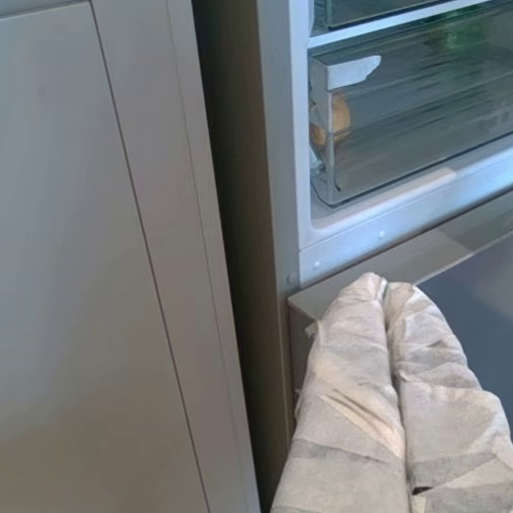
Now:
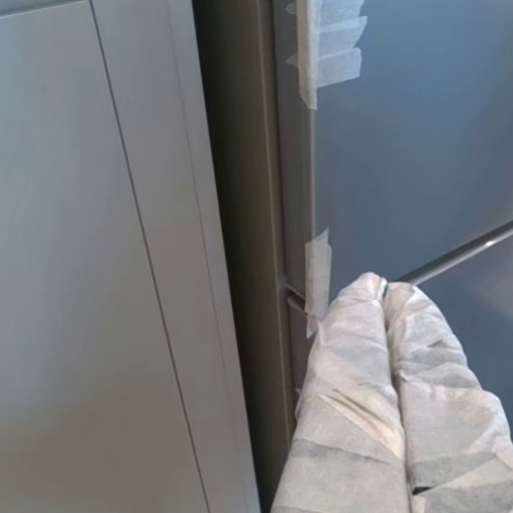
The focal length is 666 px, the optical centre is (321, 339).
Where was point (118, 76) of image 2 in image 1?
[118, 77]
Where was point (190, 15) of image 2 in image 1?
[189, 17]
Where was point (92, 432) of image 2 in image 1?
[92, 433]
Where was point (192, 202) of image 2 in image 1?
[192, 203]
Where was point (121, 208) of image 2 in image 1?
[121, 209]
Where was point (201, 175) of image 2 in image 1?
[201, 176]
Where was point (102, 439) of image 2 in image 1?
[102, 440]
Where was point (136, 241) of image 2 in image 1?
[136, 242]
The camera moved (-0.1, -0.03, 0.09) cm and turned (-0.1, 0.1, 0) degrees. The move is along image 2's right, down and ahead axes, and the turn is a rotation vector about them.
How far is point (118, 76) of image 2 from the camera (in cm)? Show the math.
Match in image 1: (118, 77)
Lens distortion: small
With the camera's turn undone = (118, 77) rotated by (0.1, -0.1, 0) degrees = (117, 76)
Parallax in x = 117 - 118 = -1 px, too small to triangulate
Depth ≈ 44.1 cm
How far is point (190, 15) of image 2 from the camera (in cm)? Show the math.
Match in image 1: (189, 17)
Lens distortion: small
With the camera's turn undone = (189, 17) rotated by (0.1, -0.1, 0) degrees = (188, 15)
Parallax in x = 188 - 190 = -2 px, too small to triangulate
Depth ≈ 45.1 cm
